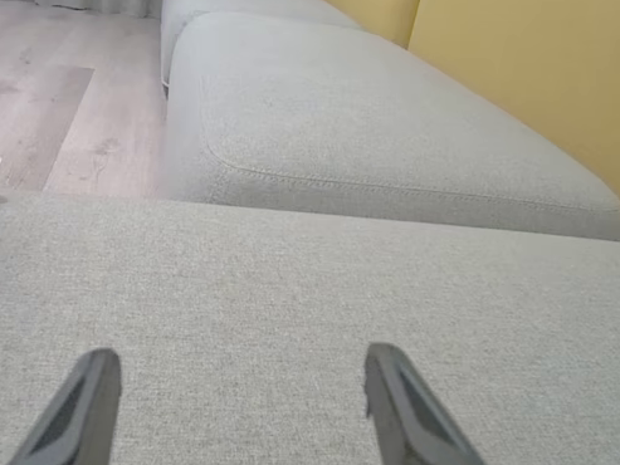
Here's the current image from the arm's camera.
camera-to-spot at (281, 285) distance (centimeters) = 36.0
camera-to-spot at (545, 411) distance (centimeters) = 29.6
camera-to-spot at (267, 223) distance (centimeters) = 46.2
camera-to-spot at (274, 415) distance (centimeters) = 25.9
camera-to-spot at (537, 328) distance (centimeters) = 36.5
camera-to-spot at (360, 58) distance (centimeters) = 121.4
viewer distance to the spot at (142, 385) (centimeters) = 26.0
3D distance between the spot at (267, 223) and the spot at (274, 415) (centimeters) = 22.1
